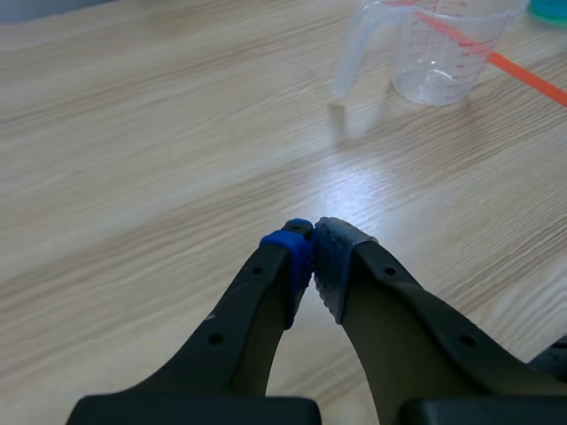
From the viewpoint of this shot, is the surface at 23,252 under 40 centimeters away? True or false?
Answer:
True.
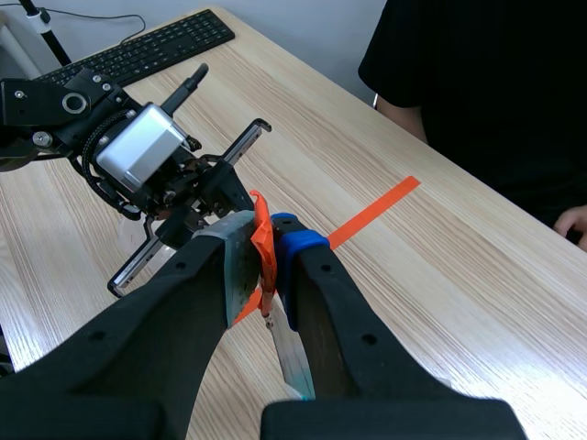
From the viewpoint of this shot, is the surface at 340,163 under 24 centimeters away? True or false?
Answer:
False.
